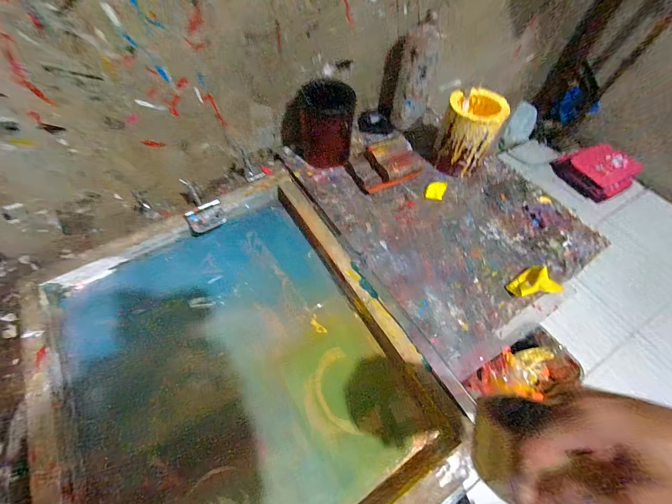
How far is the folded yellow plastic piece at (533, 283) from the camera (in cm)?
51.5
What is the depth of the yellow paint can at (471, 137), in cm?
62.7
